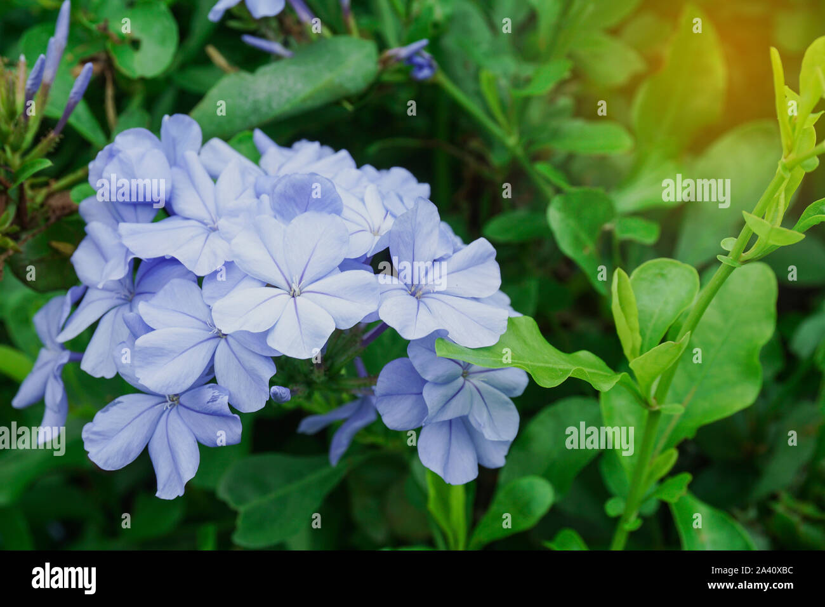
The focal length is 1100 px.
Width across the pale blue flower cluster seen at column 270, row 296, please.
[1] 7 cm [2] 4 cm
1
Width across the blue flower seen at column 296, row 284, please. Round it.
3 cm
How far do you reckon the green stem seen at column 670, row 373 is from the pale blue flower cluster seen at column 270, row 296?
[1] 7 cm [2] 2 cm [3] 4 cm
1
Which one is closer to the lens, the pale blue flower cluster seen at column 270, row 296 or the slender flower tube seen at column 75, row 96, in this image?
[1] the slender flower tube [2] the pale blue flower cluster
2
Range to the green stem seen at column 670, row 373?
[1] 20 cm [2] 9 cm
1
